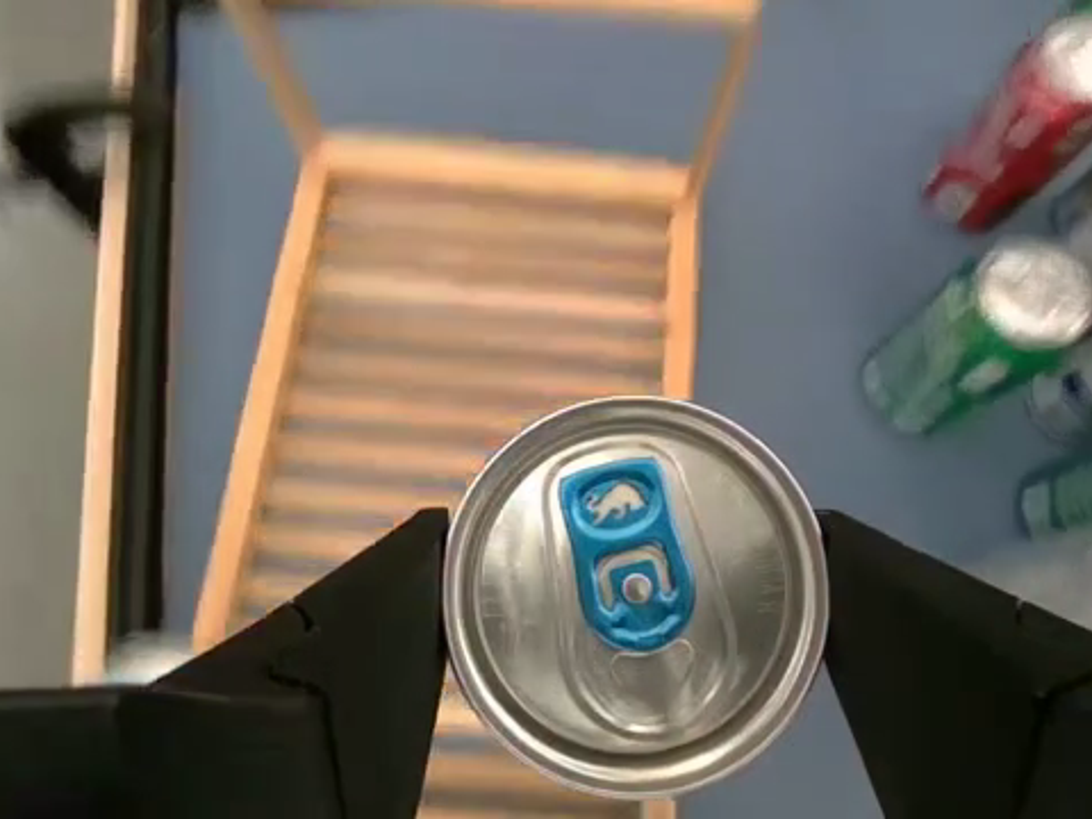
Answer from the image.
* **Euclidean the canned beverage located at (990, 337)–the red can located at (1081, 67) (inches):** 7
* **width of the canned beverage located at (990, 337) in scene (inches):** 2
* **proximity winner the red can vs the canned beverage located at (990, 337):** canned beverage
